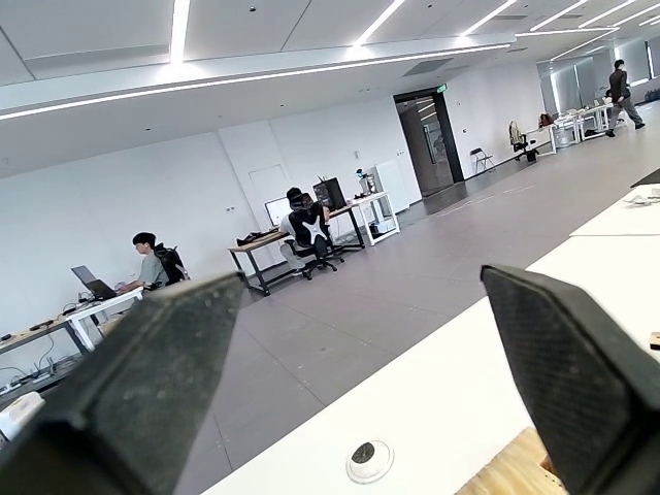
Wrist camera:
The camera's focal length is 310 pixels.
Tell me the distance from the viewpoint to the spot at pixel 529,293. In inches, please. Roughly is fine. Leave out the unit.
3
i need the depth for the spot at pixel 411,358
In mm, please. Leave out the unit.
492
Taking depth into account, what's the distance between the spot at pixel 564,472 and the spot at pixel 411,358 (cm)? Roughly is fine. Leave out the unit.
45
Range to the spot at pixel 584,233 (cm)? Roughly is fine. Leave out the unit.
73
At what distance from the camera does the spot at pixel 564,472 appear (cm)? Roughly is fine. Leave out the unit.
6
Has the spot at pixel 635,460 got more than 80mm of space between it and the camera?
no
